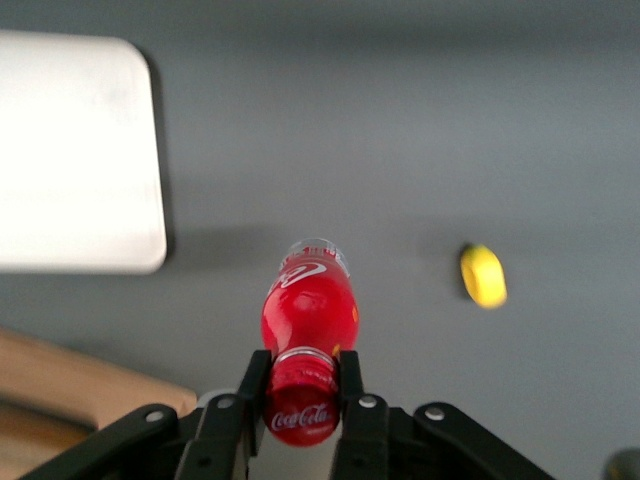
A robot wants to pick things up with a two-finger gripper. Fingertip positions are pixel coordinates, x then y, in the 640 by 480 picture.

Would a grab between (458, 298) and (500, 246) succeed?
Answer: Yes

